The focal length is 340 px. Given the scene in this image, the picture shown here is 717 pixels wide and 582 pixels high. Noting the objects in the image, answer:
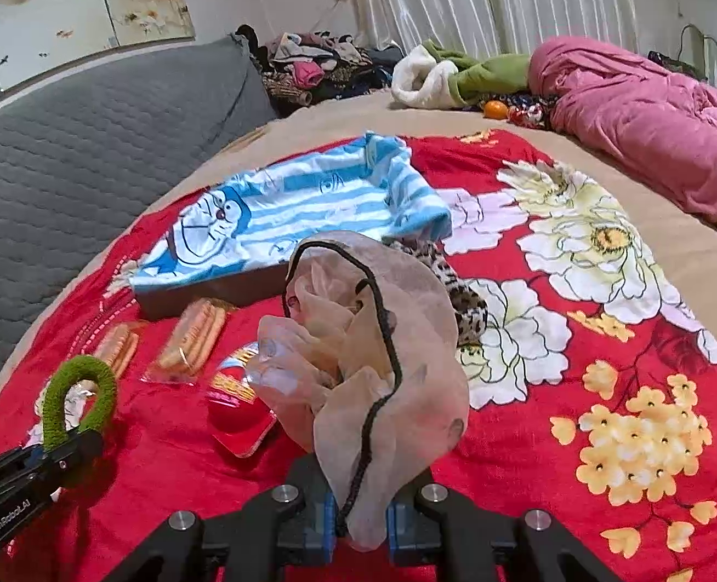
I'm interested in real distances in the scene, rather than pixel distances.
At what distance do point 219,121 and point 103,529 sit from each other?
4.752 feet

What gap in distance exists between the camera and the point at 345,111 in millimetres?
1148

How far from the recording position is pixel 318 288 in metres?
0.114

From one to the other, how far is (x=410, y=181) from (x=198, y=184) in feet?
2.214

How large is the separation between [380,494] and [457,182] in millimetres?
395

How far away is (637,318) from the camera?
17.2cm

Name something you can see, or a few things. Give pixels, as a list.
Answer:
- black cord (392, 353)

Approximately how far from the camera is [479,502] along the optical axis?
0.404 feet

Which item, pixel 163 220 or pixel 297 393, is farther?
pixel 163 220

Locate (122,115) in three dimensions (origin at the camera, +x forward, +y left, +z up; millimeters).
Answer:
(769, 736, 595)

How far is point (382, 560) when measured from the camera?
0.354ft

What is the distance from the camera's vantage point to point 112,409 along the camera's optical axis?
0.177 metres

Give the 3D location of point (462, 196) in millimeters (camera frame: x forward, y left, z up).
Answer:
(369, -120, 112)

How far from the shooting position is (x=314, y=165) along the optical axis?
0.448m

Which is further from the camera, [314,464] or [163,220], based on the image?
[163,220]

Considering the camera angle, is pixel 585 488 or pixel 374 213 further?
pixel 374 213

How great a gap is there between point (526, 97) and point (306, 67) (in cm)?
131.9

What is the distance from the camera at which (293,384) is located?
0.099 m
